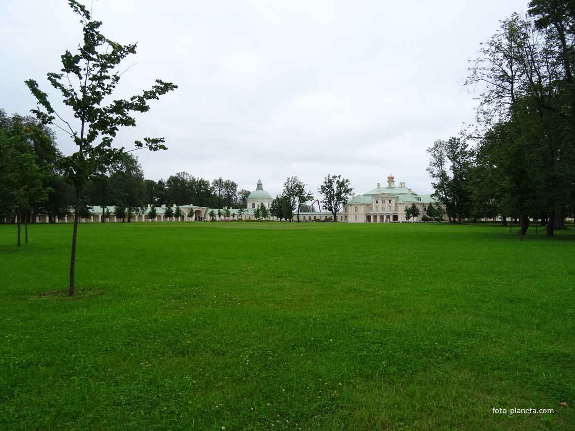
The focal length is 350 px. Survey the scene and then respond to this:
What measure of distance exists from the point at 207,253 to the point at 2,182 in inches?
398

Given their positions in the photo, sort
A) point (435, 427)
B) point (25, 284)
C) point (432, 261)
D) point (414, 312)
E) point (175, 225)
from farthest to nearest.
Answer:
1. point (175, 225)
2. point (432, 261)
3. point (25, 284)
4. point (414, 312)
5. point (435, 427)

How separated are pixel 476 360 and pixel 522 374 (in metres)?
0.57

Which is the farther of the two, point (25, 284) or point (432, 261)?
point (432, 261)

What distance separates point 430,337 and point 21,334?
23.4ft

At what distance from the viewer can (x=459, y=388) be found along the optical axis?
14.1 feet

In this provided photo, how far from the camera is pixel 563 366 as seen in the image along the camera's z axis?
4859mm

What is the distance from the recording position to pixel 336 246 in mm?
21391

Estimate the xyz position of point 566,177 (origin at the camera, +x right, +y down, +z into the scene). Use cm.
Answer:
(1984, -269, 2478)

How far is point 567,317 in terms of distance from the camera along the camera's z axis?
6.98m

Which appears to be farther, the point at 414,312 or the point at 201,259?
the point at 201,259

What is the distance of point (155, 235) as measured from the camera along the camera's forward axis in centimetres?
3275

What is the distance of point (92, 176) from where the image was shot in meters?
8.98

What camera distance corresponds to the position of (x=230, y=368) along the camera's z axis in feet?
15.7

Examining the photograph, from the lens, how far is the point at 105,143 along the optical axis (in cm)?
895

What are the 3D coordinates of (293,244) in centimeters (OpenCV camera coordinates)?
(40, 193, 2302)

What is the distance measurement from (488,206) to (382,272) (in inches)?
1989

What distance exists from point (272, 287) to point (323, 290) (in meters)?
1.46

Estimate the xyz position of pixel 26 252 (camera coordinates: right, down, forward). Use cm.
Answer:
(-1378, 194, 1839)

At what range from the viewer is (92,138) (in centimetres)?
881

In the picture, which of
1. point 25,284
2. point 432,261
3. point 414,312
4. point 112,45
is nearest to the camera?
point 414,312

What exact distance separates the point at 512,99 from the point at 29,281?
3671cm
